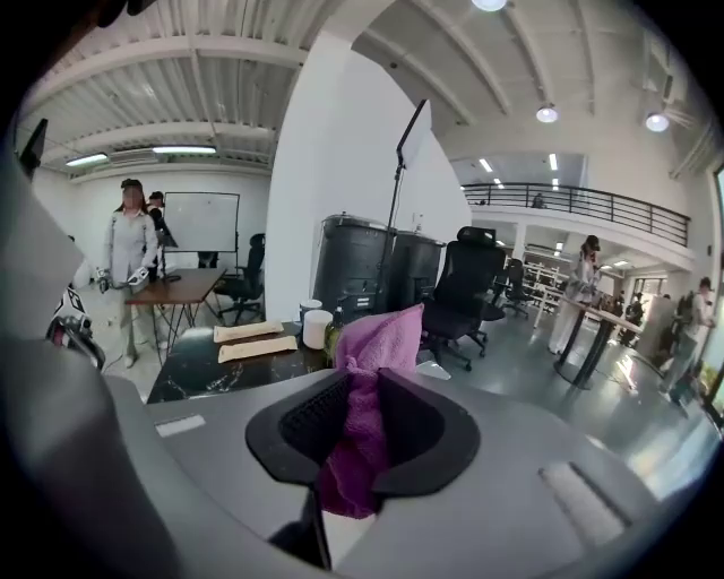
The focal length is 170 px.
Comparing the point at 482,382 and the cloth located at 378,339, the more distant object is the point at 482,382.
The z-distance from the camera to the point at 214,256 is 211 centimetres.
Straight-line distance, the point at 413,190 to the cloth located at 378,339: 224 centimetres.
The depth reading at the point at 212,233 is 202 centimetres.
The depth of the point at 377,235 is 124 centimetres.
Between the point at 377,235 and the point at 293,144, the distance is 80 centimetres.
